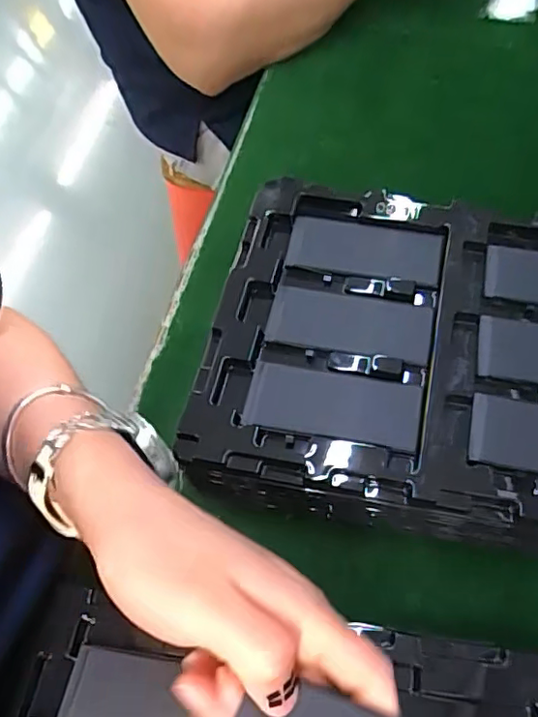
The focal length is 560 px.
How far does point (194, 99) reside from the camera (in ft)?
2.531

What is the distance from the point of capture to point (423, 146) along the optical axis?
531 millimetres

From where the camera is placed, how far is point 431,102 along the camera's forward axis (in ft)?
1.780

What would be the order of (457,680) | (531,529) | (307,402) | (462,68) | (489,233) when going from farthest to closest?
(462,68) → (489,233) → (307,402) → (531,529) → (457,680)

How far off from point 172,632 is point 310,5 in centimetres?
54.0

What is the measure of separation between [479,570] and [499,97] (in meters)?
0.438

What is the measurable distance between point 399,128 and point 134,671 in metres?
0.485

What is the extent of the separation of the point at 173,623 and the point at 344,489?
136mm

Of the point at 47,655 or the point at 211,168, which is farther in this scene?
the point at 211,168

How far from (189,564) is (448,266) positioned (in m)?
0.267

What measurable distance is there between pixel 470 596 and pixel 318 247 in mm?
242

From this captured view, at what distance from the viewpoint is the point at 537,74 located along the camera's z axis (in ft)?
1.749

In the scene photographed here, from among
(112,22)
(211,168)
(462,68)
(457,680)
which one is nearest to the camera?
(457,680)

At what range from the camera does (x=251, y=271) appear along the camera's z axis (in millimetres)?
371

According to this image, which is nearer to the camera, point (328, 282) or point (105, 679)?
point (105, 679)

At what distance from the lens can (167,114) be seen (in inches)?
32.57

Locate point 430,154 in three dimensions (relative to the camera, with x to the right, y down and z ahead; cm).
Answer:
(15.1, -17.6, 53.0)

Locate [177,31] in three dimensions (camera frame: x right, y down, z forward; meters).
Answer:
(-0.067, -0.261, 0.539)

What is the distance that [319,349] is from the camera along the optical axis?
0.344 metres

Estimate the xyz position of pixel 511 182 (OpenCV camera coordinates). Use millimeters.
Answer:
(231, -157, 533)

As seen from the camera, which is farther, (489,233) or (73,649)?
(489,233)

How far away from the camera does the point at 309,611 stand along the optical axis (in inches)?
7.48

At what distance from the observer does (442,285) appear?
364mm
